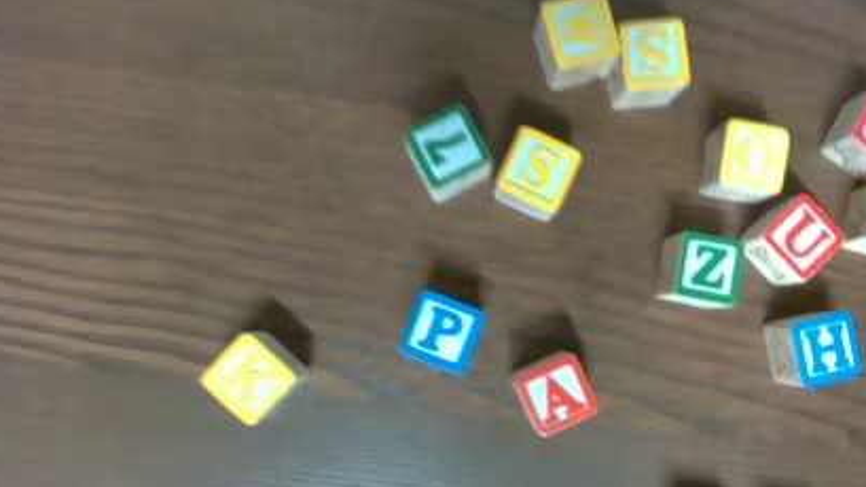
> Which way along the image's horizontal axis does the yellow cube located at <746, 147> need to go to meet the block located at <253, 377>? Reply with left or right.
left
> To drag the yellow cube located at <746, 147> across to the block located at <253, 377>, does it go up or down in the image?
down
> The block located at <253, 377> wider than 64 millimeters?
no
